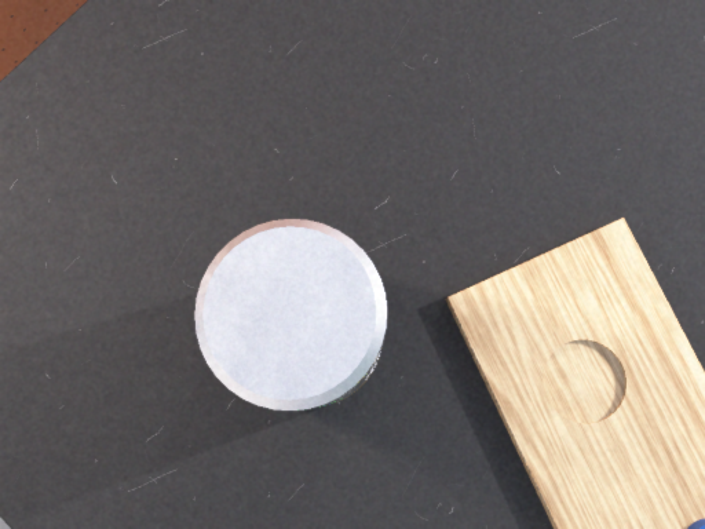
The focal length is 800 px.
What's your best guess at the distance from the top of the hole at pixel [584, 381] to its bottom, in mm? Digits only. 3
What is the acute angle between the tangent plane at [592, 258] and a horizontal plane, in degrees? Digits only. 0
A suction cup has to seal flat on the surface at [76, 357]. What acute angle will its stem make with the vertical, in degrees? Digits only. 0
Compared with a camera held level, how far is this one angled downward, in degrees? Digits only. 80
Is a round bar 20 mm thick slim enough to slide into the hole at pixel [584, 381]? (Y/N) Y
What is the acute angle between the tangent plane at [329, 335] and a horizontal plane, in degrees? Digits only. 0
